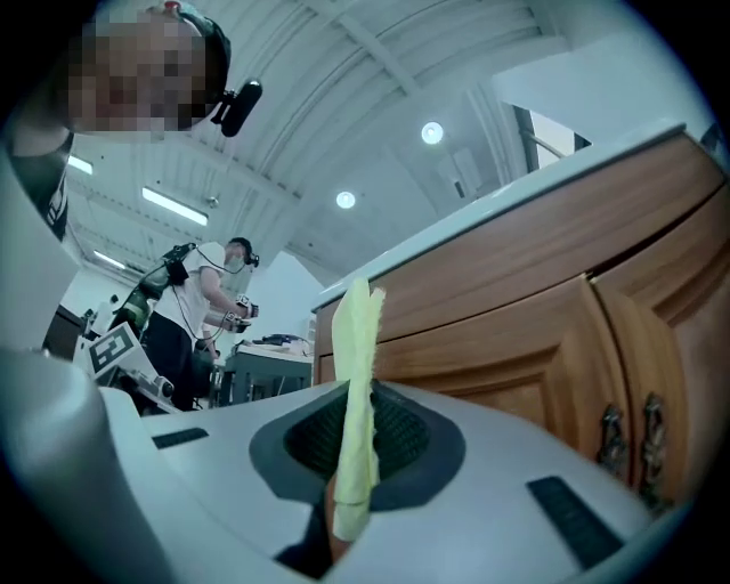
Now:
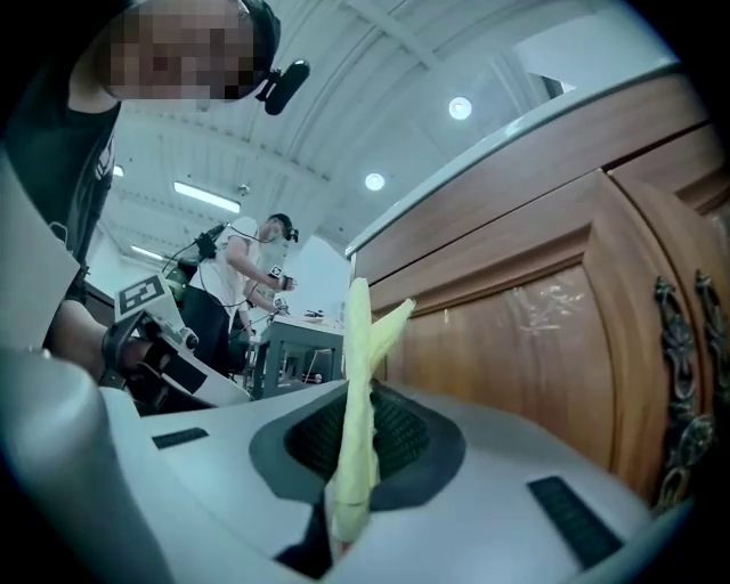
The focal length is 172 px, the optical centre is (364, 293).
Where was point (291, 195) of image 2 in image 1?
[260, 211]
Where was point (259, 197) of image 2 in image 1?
[227, 211]
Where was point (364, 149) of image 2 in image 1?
[337, 170]
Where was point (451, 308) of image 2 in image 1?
hidden
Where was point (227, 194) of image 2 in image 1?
[195, 205]
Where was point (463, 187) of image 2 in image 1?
[436, 268]
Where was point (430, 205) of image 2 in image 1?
[400, 280]
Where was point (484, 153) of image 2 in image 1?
[462, 229]
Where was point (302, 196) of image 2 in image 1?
[272, 212]
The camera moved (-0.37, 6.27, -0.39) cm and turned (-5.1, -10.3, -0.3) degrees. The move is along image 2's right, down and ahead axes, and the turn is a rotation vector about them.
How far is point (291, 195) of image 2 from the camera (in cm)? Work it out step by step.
In image 1: (260, 211)
Lens distortion: too large to triangulate
Estimated depth ≈ 237.9 cm
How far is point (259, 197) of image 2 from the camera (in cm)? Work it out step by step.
In image 1: (227, 211)
Lens distortion: too large to triangulate
Estimated depth ≈ 235.8 cm
